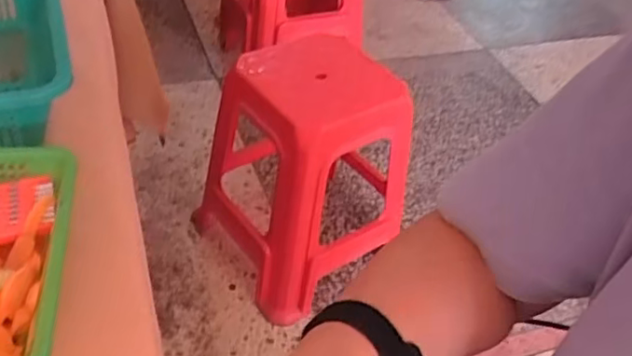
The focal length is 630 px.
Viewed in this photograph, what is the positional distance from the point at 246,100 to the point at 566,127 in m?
0.928

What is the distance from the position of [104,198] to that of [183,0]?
93.31 inches

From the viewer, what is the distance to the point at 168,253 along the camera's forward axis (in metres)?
1.496

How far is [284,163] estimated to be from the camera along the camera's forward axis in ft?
3.794

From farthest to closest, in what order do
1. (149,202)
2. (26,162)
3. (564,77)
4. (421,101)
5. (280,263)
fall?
(564,77) → (421,101) → (149,202) → (280,263) → (26,162)

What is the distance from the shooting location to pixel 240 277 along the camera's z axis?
1.449 meters

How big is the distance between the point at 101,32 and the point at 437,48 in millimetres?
1785

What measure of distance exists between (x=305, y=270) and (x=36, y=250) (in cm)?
88.7

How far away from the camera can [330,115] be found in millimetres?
1159

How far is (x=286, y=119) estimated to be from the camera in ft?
3.761

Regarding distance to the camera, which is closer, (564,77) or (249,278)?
(249,278)

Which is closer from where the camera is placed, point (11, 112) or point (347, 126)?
point (11, 112)

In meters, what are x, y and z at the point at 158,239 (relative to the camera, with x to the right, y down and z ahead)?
(-0.382, 0.151, 1.531)

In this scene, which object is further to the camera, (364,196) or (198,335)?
(364,196)

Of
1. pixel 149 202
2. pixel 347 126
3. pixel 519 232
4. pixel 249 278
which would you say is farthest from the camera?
pixel 149 202

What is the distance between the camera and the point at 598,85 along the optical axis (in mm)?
338

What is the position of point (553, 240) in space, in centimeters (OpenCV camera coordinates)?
(13.5, 3.6, 35.9)

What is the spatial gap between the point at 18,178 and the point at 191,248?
100.1 centimetres

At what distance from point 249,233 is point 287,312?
0.196 metres

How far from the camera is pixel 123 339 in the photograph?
50.4cm

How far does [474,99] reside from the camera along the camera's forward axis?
2174 mm

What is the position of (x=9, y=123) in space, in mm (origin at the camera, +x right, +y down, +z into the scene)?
(-275, -49, 566)

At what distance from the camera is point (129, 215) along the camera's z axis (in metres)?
0.625
